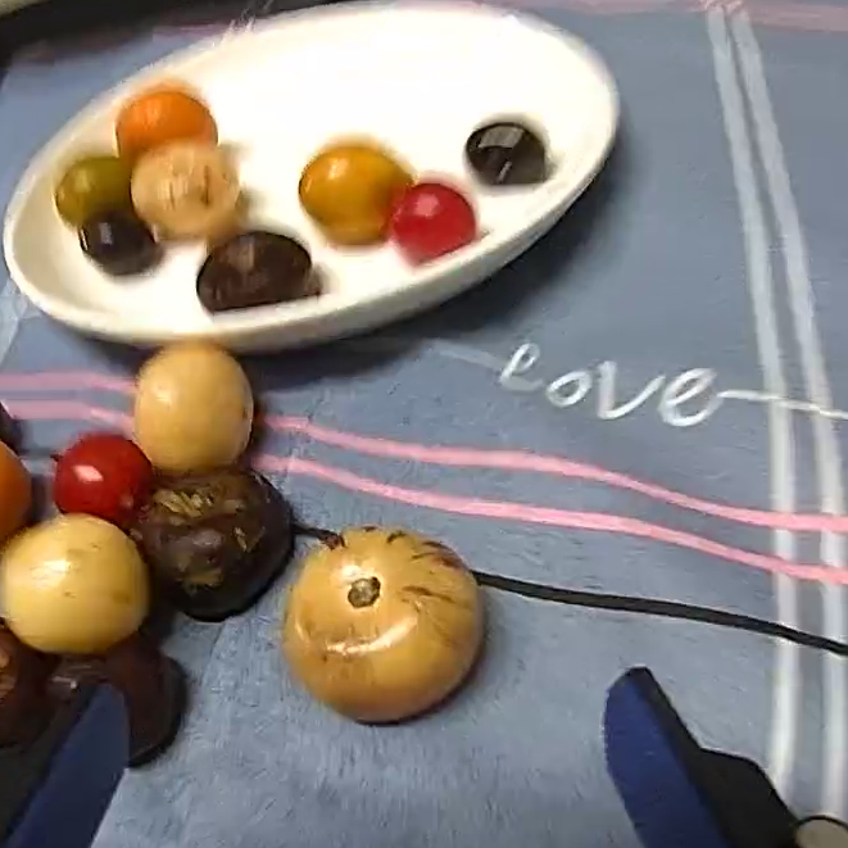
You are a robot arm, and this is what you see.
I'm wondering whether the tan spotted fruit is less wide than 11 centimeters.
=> Yep.
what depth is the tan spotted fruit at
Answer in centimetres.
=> 17
